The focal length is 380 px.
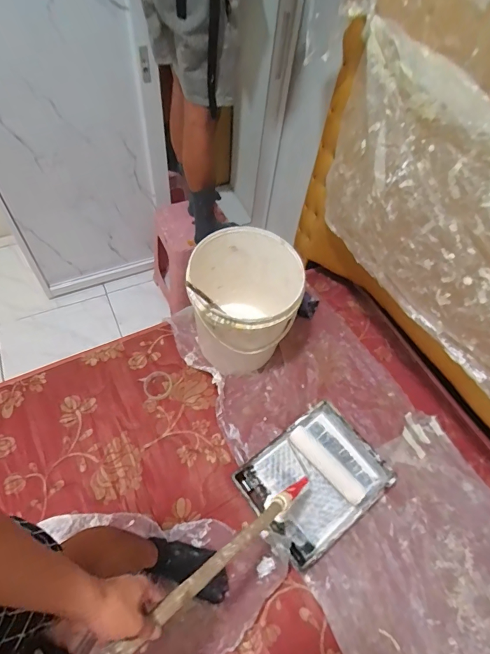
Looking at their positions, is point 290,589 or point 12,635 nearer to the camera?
point 12,635

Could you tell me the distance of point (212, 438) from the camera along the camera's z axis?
1083 mm

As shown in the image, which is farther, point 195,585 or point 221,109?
point 221,109

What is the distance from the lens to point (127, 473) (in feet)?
3.359

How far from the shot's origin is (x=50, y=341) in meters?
1.617

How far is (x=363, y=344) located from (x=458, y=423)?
1.193 feet

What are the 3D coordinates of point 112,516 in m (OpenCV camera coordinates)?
(-0.336, 0.481, 0.955)

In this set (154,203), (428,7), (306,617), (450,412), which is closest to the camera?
(428,7)

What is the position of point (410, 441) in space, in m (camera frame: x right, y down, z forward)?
(0.478, 0.330, 1.087)

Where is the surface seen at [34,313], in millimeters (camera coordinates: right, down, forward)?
(-923, -57, 1650)

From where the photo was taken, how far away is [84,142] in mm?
1303

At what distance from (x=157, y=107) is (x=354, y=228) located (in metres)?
0.857

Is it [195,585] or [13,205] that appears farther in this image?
[13,205]

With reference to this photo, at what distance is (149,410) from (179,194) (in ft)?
3.457

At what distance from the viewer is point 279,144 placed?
1698 mm

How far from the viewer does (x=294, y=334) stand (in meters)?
1.286

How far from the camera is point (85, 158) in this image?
1357 millimetres

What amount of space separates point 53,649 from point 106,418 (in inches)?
20.57

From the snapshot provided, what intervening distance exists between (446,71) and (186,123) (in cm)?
71.6

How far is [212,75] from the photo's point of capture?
39.58 inches

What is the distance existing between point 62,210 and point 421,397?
149.0cm

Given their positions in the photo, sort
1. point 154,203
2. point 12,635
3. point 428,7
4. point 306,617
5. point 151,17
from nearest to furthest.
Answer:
point 12,635 → point 428,7 → point 306,617 → point 151,17 → point 154,203

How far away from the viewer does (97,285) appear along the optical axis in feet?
5.785
